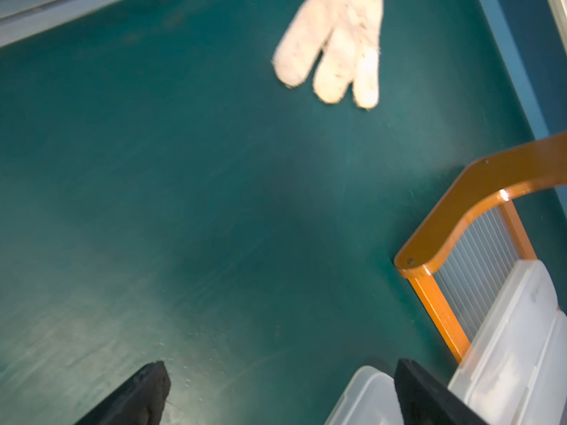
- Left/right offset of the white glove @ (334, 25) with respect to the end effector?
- Centering the tool tip on the white glove calls for a sideways translation of 46 mm right.
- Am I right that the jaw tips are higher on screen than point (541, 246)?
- No.
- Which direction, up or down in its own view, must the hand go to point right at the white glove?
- To point straight at the white glove, the robot's hand shifts in its camera picture up.
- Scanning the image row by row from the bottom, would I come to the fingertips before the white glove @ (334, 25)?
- Yes.
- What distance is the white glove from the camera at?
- Relative to the camera, the white glove sits at a depth of 207 mm.
